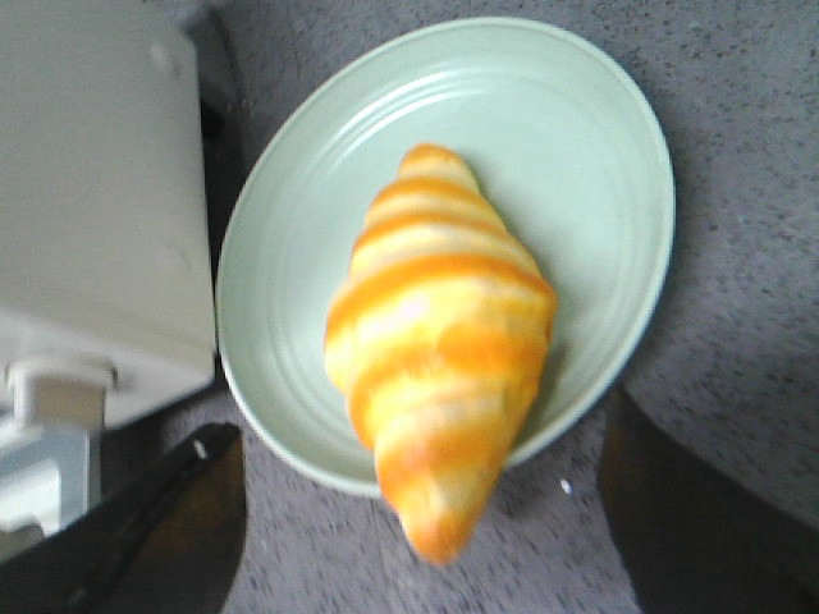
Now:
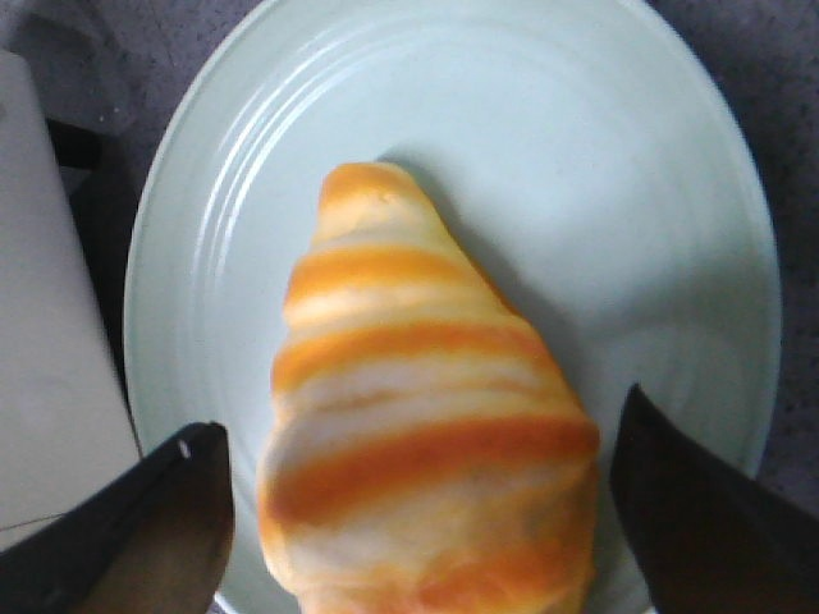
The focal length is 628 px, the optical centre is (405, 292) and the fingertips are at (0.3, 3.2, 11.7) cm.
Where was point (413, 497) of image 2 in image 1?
[446, 286]
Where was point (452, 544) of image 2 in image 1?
[463, 317]
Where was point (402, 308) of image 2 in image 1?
[452, 208]
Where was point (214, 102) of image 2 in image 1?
[337, 98]
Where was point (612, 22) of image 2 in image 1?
[606, 88]
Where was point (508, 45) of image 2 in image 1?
[541, 98]
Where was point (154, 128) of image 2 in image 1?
[272, 118]
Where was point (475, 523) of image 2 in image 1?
[479, 309]
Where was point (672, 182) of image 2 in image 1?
[626, 187]
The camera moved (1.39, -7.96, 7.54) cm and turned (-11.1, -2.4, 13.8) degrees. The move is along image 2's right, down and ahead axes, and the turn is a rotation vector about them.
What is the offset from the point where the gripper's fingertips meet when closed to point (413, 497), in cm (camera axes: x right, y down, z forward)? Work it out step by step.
In image 1: (446, 286)
Lens distortion: small
Corrected for the turn = (446, 286) rotated by (11.1, 2.4, -13.8) degrees = (456, 150)
Disparity in y = 150 - 497 = -347 px
Pixels from centre = 150 - 292 = -142 px
Depth = (focal length * move down - pixels from centre * move ahead) / disparity = (628 * (-7.96) - (-142) * 7.54) / (-347) = (-4998.88 - (-1070.68)) / (-347) = -3928.2 / (-347) = 11.3 cm
Right of the camera = (x - centre x) * depth / focal length = (413 - 405) * 11.3 / 628 = 0.1 cm
Down from the camera = (y - centre y) * depth / focal length = (497 - 292) * 11.3 / 628 = 3.7 cm
Offset = (right, down, depth) - fingertips = (0.1, 3.7, 11.3) - (0.3, 3.2, 11.7) = (-0.2, 0.5, -0.4) cm
Between the fingers? yes
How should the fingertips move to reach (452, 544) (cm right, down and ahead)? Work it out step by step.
In image 1: (463, 317)
Lens distortion: small
Corrected for the turn = (463, 317) rotated by (11.1, 2.4, -13.8) degrees = (480, 177)
Disparity in y = 177 - 544 = -367 px
Pixels from centre = 177 - 292 = -115 px
Depth = (focal length * move down - pixels from centre * move ahead) / disparity = (628 * (-7.96) - (-115) * 7.54) / (-367) = (-4998.88 - (-867.1)) / (-367) = -4131.78 / (-367) = 11.3 cm
Right of the camera = (x - centre x) * depth / focal length = (452 - 405) * 11.3 / 628 = 0.8 cm
Down from the camera = (y - centre y) * depth / focal length = (544 - 292) * 11.3 / 628 = 4.5 cm
Offset = (right, down, depth) - fingertips = (0.8, 4.5, 11.3) - (0.3, 3.2, 11.7) = (0.5, 1.3, -0.4) cm
Between the fingers? maybe
